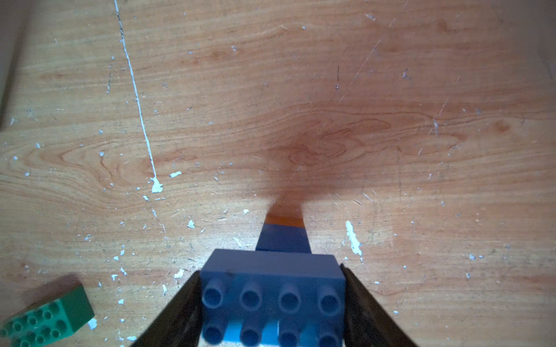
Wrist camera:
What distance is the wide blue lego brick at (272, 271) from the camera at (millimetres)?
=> Depth: 79 millimetres.
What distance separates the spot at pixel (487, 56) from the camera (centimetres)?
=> Somewhere near 14.2 centimetres.
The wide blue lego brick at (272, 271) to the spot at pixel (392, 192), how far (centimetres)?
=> I'd say 12.3 centimetres.
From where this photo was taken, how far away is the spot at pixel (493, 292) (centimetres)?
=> Depth: 15.3 centimetres.
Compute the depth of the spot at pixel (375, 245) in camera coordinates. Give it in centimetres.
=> Roughly 15.8 centimetres.
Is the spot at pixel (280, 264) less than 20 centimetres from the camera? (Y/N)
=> Y
